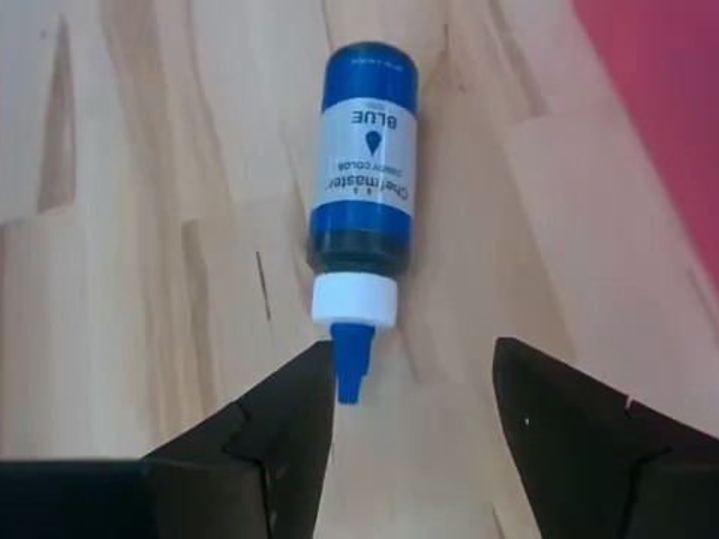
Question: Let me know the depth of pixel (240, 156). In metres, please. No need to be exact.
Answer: 0.21 metres

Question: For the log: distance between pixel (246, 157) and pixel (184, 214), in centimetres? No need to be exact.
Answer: 3 centimetres

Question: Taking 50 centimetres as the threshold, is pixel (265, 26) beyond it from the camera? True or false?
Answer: false

